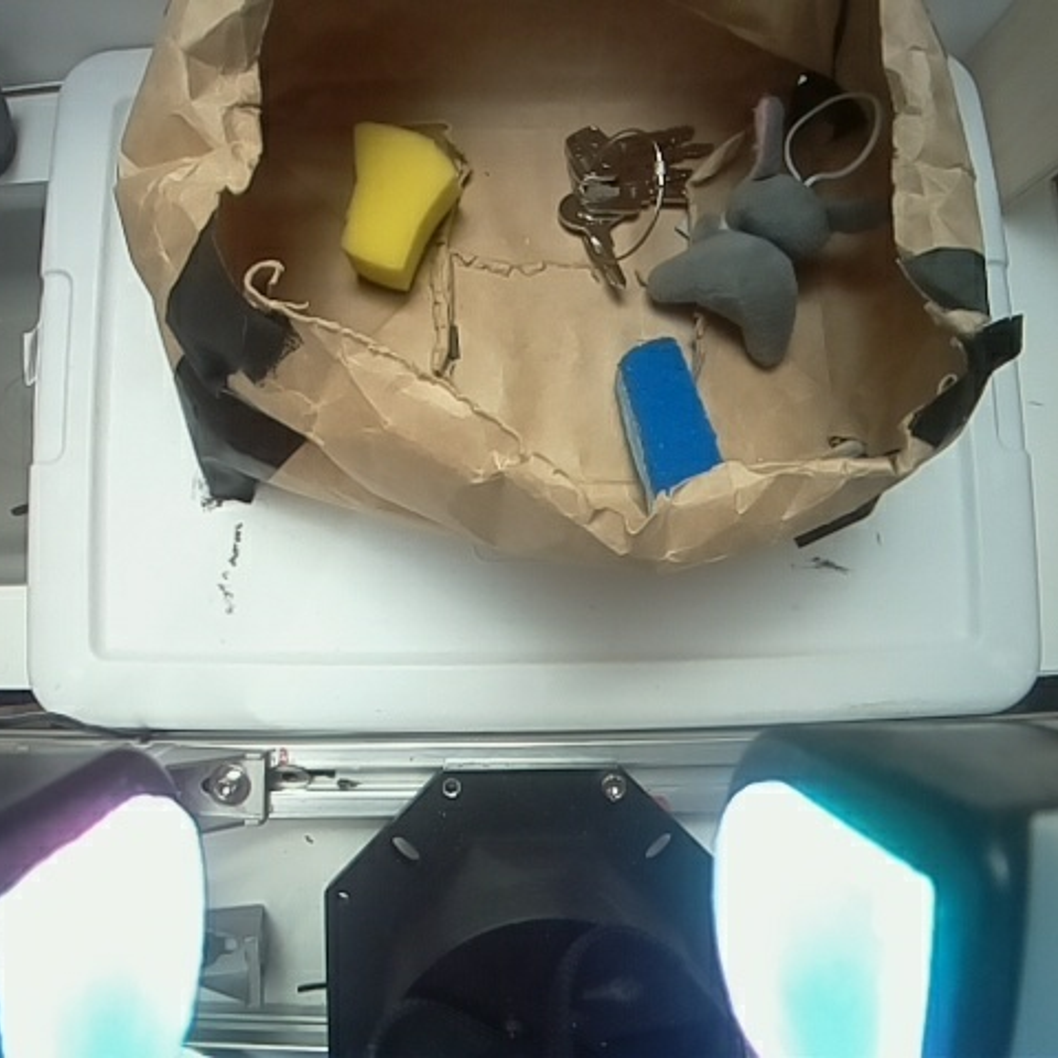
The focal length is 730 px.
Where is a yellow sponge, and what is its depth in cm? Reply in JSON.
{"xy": [395, 206], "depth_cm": 26.9}
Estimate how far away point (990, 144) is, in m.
0.298
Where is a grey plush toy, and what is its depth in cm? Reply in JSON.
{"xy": [748, 243], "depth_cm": 26.4}
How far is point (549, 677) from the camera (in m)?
0.283
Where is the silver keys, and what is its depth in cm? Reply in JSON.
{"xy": [618, 179], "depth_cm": 29.9}
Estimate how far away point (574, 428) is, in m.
0.295
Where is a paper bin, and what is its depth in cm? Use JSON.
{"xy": [419, 419], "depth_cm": 16.9}
